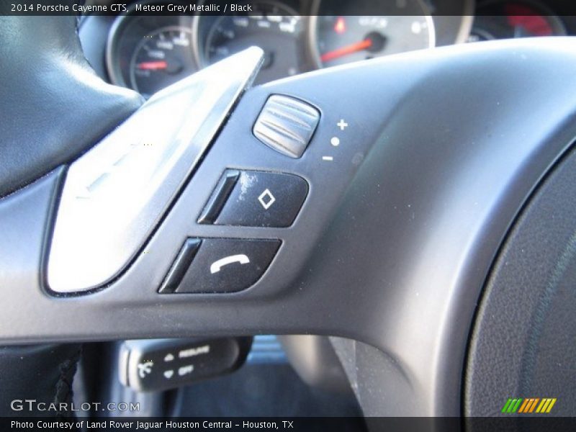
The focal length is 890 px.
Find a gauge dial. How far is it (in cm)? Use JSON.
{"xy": [161, 60], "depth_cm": 40.7}
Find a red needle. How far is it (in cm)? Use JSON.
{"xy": [346, 50], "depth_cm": 42.3}
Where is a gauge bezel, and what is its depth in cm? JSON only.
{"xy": [144, 42], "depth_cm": 40.0}
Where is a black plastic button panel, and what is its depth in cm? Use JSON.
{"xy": [219, 264], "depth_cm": 21.5}
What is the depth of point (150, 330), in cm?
21.7
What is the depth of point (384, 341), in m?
0.23
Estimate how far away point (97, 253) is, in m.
0.21
